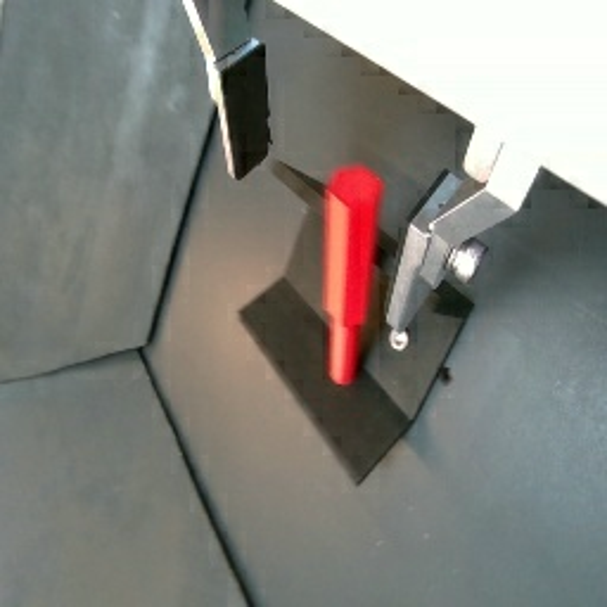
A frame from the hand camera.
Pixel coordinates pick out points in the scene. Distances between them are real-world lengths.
distance the spot at pixel (x=271, y=22) to the spot at pixel (x=81, y=477) ... 35.9 centimeters
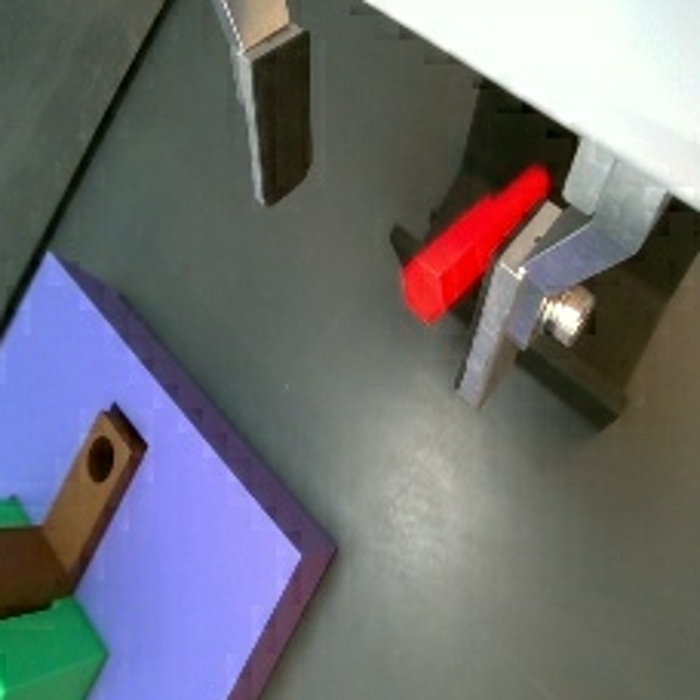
distance the spot at pixel (x=115, y=379) to the spot at pixel (x=615, y=443) ... 27.0 centimeters
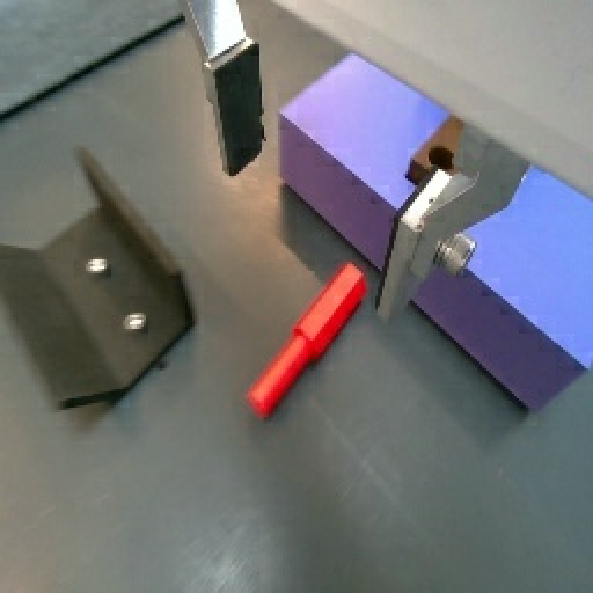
distance the spot at pixel (x=70, y=362) to the spot at pixel (x=283, y=385) ... 12.7 centimeters
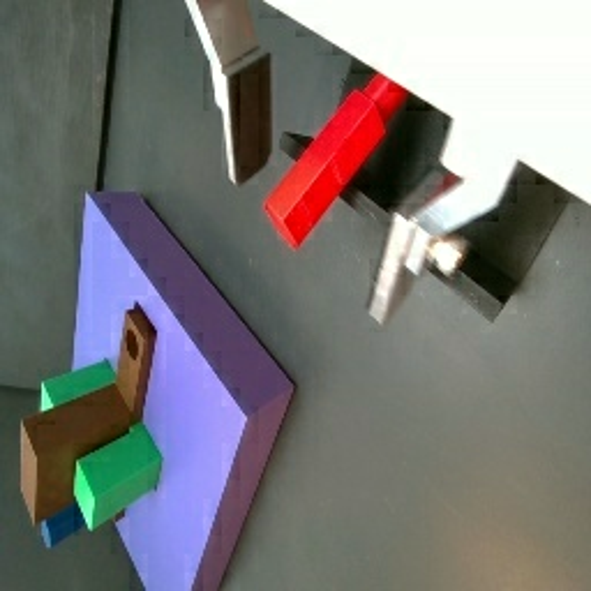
distance the spot at pixel (x=488, y=243) to the spot at pixel (x=65, y=160) ... 42.2 centimeters
